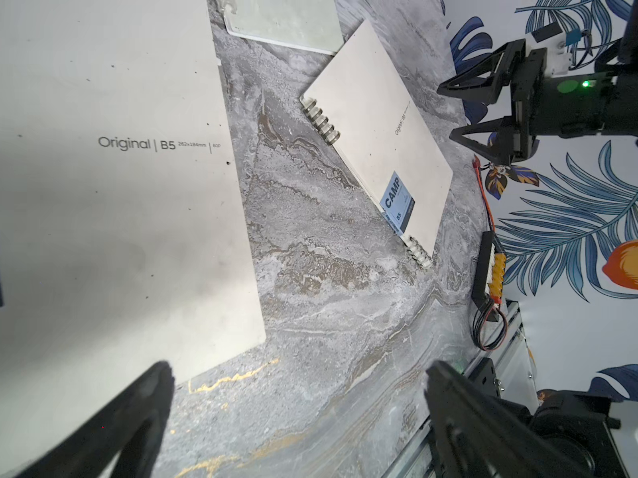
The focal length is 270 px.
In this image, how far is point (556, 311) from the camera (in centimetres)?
56.0

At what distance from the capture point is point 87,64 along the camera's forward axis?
0.149m

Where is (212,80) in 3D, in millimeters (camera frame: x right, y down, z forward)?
(-84, -117, 201)

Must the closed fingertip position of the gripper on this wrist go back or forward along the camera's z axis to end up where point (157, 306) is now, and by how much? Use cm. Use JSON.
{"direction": "forward", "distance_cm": 6.6}

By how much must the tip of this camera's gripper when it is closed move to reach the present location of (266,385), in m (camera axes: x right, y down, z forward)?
(-0.035, 0.059, 0.110)

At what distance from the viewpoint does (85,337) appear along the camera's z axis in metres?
0.140

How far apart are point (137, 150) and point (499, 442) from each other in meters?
0.210

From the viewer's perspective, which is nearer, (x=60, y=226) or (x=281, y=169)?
(x=60, y=226)

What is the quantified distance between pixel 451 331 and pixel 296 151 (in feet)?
1.073

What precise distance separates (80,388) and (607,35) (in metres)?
0.762

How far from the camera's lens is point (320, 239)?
25.8 cm

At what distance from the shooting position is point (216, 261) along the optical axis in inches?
7.38

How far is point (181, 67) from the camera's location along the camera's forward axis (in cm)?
18.6

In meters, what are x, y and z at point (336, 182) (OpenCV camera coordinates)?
(0.017, -0.056, 0.281)

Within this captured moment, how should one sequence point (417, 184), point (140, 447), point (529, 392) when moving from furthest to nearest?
point (529, 392), point (417, 184), point (140, 447)

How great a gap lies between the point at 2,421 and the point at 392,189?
357mm

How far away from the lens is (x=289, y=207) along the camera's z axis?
238 millimetres

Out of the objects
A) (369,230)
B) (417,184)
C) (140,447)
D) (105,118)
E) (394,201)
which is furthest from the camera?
(417,184)

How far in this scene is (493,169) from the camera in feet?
1.937

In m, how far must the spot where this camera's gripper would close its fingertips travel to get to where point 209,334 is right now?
0.109

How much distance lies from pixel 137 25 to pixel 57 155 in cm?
10.2

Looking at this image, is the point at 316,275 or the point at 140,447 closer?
the point at 140,447

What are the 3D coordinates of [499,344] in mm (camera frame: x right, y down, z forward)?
(283, 155, 451)

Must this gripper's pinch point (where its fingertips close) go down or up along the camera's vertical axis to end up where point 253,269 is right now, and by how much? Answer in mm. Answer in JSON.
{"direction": "up", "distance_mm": 24}

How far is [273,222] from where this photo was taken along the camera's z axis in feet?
0.740

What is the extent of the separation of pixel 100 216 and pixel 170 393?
0.364ft

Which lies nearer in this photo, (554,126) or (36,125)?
(36,125)
